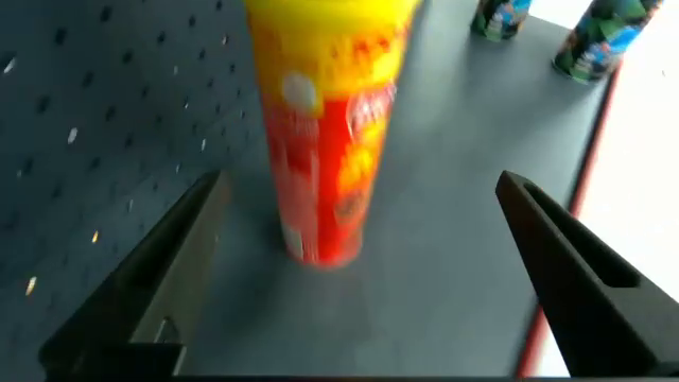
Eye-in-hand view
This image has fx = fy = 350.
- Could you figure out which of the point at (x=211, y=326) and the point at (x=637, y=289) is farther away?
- The point at (x=211, y=326)
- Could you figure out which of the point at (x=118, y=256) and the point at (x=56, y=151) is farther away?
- The point at (x=118, y=256)
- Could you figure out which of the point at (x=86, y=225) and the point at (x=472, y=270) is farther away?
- The point at (x=472, y=270)
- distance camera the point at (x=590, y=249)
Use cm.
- 9.2 cm
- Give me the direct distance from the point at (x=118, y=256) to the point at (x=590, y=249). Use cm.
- 30.9 cm
